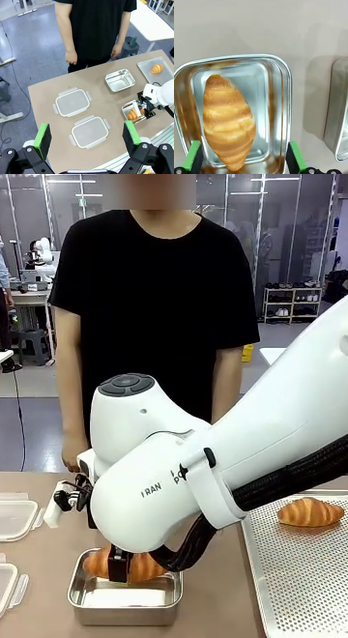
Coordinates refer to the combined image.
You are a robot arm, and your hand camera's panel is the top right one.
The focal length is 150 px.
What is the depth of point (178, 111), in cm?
15.1
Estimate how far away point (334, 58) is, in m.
0.211
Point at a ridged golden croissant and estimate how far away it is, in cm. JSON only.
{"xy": [228, 128], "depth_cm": 17.3}
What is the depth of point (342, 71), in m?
0.182
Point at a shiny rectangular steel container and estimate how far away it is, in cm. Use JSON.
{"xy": [257, 80], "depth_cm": 20.1}
